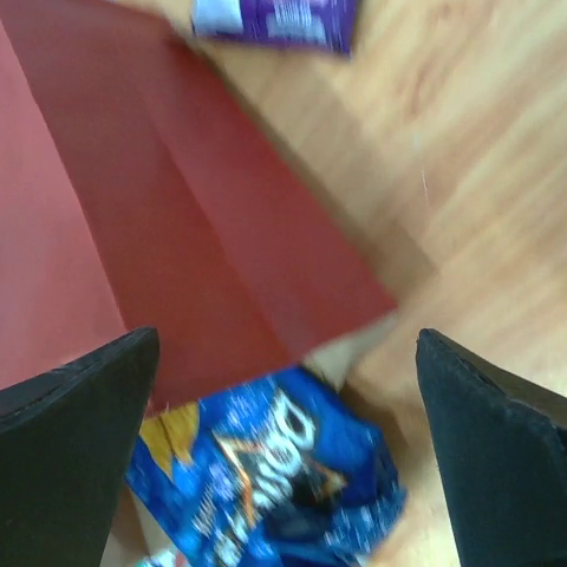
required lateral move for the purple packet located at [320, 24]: Right.
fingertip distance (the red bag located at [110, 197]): 9.4 cm.
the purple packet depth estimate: 22.4 cm.
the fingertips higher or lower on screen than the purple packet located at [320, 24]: Lower.
